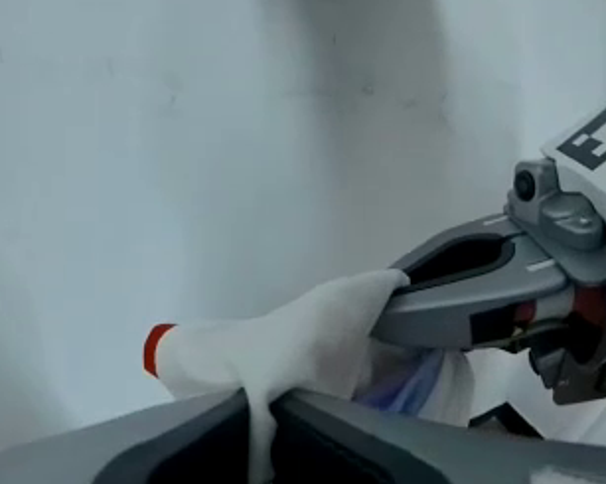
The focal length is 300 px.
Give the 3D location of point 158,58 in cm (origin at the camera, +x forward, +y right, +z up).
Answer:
(22.7, -12.7, 17.0)

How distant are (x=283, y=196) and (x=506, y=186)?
39.7 cm

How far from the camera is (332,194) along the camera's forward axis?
353 mm

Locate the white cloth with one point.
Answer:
(283, 330)

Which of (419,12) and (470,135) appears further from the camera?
(470,135)

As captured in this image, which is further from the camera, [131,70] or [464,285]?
[131,70]

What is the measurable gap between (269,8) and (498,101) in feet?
1.160

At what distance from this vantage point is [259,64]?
10.37 inches

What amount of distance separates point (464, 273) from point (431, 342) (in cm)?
3.9

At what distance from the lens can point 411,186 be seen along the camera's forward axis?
392mm

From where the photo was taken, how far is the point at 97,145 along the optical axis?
237 millimetres

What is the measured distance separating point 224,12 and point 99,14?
11.5cm

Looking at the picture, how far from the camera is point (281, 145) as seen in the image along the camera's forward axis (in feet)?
1.004

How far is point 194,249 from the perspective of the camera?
31.8 centimetres

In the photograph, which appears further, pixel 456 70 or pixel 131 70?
pixel 456 70

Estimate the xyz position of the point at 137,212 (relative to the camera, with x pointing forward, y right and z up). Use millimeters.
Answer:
(278, -170, 31)

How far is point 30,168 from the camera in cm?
21.7

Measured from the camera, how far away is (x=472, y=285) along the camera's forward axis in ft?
0.448
